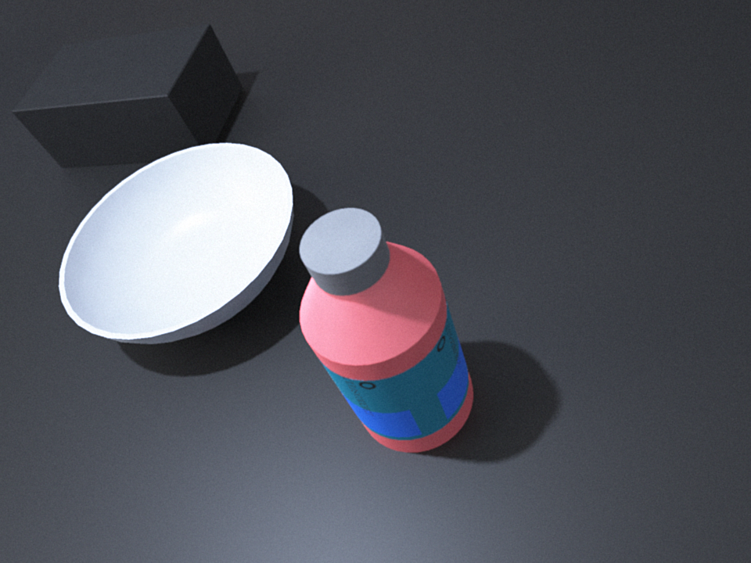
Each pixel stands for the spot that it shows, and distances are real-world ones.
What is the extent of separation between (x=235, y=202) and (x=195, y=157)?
40 mm

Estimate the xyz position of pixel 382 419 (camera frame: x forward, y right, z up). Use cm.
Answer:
(27.3, 0.3, -6.0)

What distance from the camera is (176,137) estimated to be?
0.470m

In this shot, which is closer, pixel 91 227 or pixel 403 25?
pixel 91 227

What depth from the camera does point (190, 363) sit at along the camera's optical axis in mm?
368

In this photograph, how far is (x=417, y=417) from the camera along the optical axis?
10.68 inches

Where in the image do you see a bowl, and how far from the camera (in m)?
(179, 245), 0.426 m

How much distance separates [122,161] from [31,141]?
128mm

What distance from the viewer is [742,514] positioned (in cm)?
24.9

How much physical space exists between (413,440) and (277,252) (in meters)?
0.127

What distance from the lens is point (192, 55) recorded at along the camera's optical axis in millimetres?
464

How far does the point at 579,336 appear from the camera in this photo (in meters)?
0.313

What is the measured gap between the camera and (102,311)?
0.380 metres

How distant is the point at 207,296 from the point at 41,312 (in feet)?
0.425

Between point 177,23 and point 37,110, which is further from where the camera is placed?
point 177,23

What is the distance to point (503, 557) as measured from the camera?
26.3 centimetres

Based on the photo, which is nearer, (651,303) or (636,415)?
(636,415)

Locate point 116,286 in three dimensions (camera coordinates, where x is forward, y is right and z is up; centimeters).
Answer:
(40.2, -16.5, -0.3)
